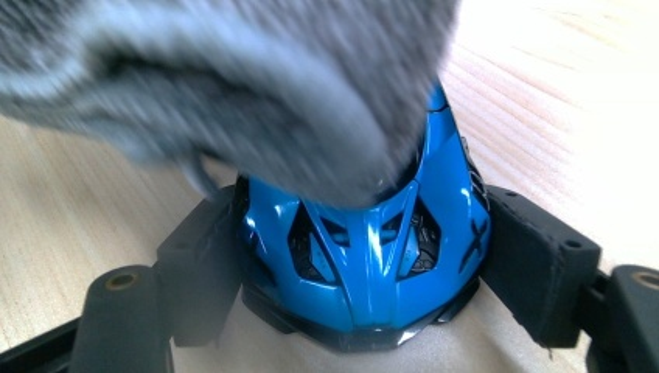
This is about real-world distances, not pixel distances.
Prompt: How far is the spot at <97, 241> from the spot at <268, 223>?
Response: 0.071 m.

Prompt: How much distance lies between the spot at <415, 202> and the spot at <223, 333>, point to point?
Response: 0.064 m.

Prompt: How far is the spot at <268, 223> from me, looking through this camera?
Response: 0.075 m.

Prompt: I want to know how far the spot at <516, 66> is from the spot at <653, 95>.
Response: 0.054 m.

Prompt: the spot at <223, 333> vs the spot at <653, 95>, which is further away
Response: The spot at <653, 95>.

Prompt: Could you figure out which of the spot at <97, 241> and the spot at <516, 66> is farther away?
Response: The spot at <516, 66>.

